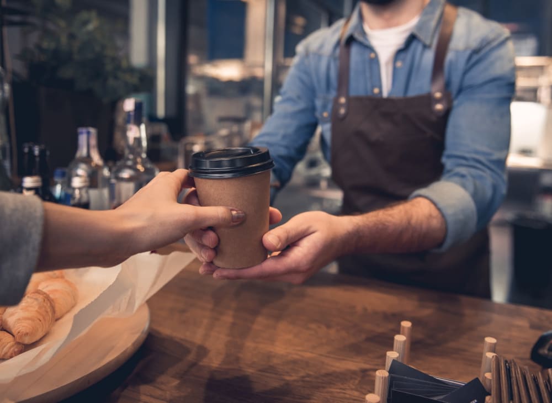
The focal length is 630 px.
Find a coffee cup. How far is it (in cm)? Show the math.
Location: (238, 193)
Edges: (228, 148), (247, 266)
Apparent size = sqrt((247 - 228)**2 + (266 - 148)**2) = 120 px
Physical size ~ 13.9 cm
Depth = focal length * physical size / apparent size = 630 * 13.9 / 120 = 73.0 cm
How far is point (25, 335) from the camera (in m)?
0.728
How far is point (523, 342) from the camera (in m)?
0.847
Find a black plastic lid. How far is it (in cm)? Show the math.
Location: (230, 162)
Edges: (189, 168), (271, 158)
Apparent size = sqrt((271 - 189)**2 + (168 - 158)**2) = 83 px
Physical size ~ 9.3 cm
Depth = focal length * physical size / apparent size = 630 * 9.3 / 83 = 70.6 cm
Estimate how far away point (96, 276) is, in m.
0.861
